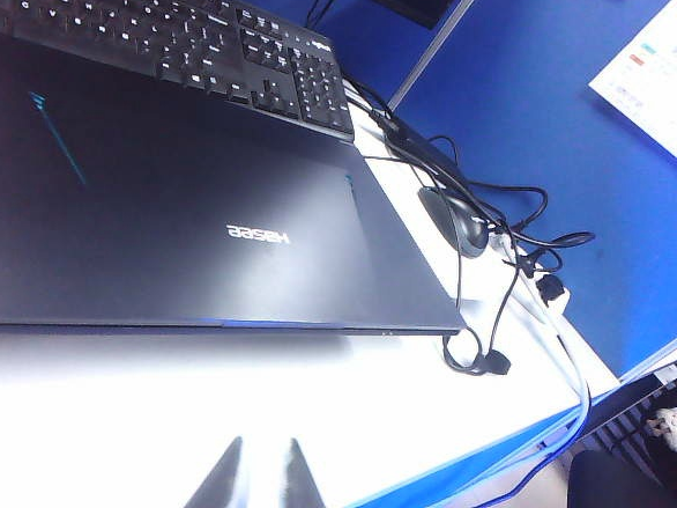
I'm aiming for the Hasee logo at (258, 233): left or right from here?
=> Left.
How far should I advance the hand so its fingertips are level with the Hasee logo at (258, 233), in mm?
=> Approximately 244 mm.
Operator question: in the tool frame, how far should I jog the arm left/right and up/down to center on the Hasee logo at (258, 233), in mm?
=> Left 33 mm; down 93 mm.
